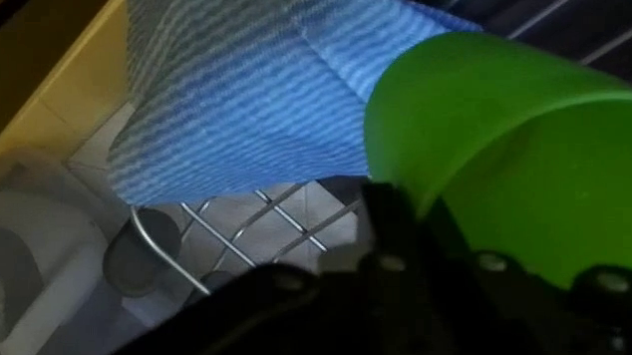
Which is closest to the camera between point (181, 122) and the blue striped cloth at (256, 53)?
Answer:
Of the two, point (181, 122) and the blue striped cloth at (256, 53), the one nearest the camera is the blue striped cloth at (256, 53).
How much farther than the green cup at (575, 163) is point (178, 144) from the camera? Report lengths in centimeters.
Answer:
Subtracting the depth of the green cup at (575, 163) from that of point (178, 144) gives 15.7cm.
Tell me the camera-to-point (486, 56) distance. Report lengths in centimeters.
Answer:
In this image, the depth of point (486, 56) is roughly 18.4cm.
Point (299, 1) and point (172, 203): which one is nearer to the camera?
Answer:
Between point (299, 1) and point (172, 203), the one closer to the camera is point (299, 1).
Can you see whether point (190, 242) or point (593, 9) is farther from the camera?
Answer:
Out of point (190, 242) and point (593, 9), the one further from the camera is point (190, 242).
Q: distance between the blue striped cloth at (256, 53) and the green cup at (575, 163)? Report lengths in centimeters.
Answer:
The distance separating the blue striped cloth at (256, 53) and the green cup at (575, 163) is roughly 14.3cm.
